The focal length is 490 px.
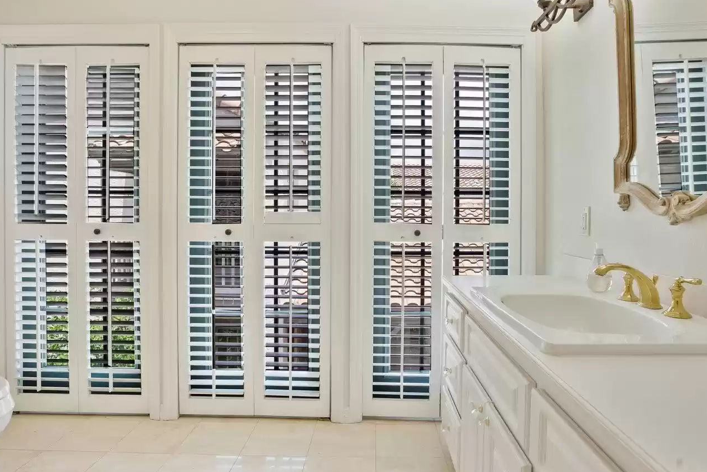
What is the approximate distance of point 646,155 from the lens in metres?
1.55

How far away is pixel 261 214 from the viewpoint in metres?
2.47

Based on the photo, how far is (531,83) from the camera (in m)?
2.44

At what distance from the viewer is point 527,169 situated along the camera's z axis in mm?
2447

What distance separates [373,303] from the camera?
251 cm

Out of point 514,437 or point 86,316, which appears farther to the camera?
point 86,316

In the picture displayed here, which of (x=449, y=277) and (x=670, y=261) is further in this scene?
(x=449, y=277)

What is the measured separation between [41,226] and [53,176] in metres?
0.26

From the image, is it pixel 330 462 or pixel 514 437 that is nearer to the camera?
pixel 514 437

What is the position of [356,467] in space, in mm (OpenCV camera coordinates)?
(12, 972, 2108)

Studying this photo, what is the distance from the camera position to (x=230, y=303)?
99.0 inches

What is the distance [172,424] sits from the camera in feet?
8.12

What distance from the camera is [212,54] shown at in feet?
8.04

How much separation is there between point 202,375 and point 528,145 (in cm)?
200

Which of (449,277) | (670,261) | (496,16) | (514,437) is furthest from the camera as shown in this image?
(496,16)

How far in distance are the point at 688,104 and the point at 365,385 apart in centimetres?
184

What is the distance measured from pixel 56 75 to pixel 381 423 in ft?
7.89

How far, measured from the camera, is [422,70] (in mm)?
2447

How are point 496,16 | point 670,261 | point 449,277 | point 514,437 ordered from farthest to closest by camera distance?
point 496,16, point 449,277, point 670,261, point 514,437

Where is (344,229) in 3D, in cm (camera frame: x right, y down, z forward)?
(-4, -3, 246)

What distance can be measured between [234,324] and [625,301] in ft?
5.80

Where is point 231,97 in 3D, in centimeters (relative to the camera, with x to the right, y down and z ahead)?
(-62, -70, 246)

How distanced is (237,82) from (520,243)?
163 centimetres
